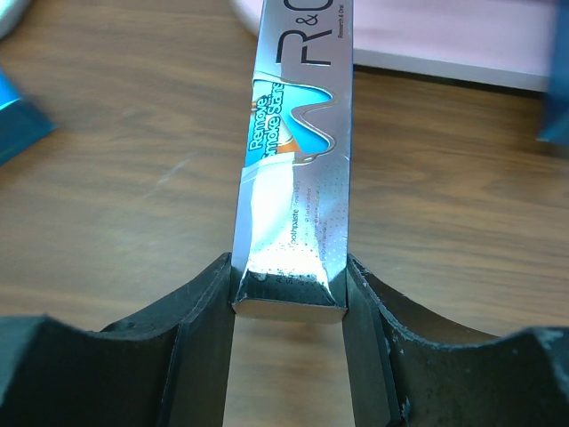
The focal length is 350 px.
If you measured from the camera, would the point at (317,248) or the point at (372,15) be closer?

the point at (317,248)

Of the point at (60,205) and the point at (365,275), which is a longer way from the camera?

the point at (60,205)

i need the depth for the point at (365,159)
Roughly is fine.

25 centimeters

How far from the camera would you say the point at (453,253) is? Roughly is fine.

23 centimeters

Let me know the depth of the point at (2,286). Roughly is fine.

23 centimeters

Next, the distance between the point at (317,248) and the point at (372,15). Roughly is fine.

21 centimeters

